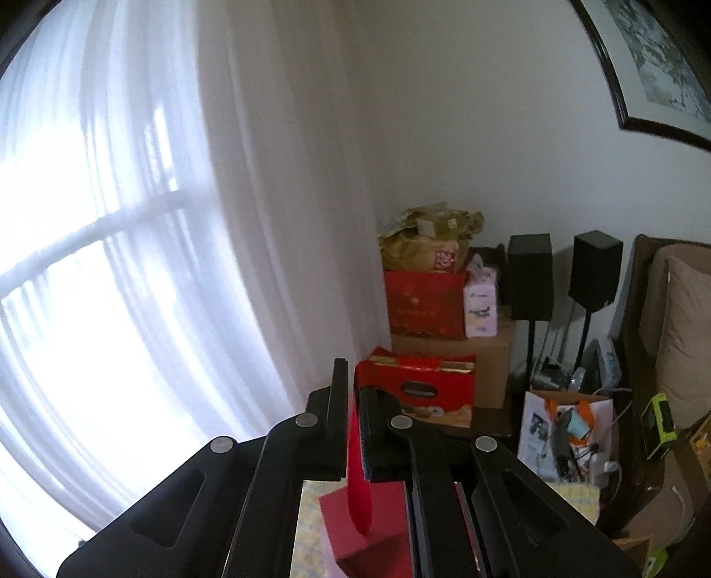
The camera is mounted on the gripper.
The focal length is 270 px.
Seen from the camera, the point at x=232, y=390 lies at a depth of 50cm.
The point at x=257, y=199 and the point at x=382, y=245 are 43cm apart.
The camera depth at the point at x=311, y=332 is 58cm.
